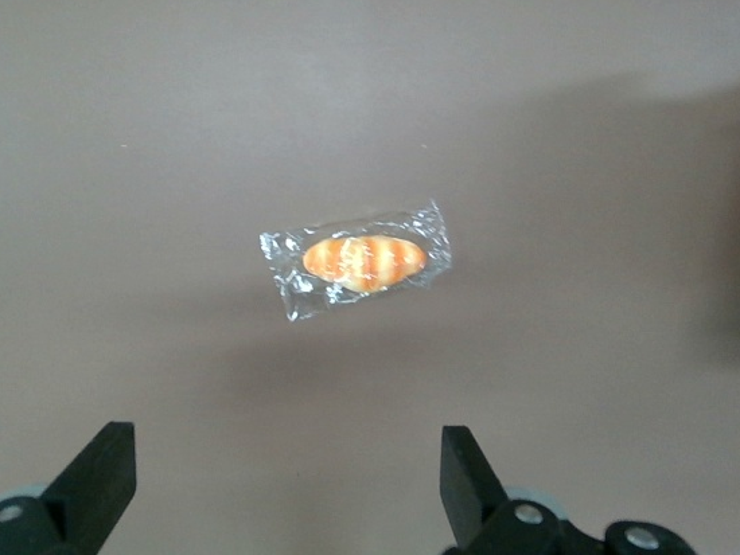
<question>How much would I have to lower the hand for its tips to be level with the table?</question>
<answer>The tips are 43.8 cm up.</answer>
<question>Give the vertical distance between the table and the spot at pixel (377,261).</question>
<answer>Its height is 2.2 cm.</answer>
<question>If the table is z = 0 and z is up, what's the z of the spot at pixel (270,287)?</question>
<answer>Its height is 0.0 cm.</answer>
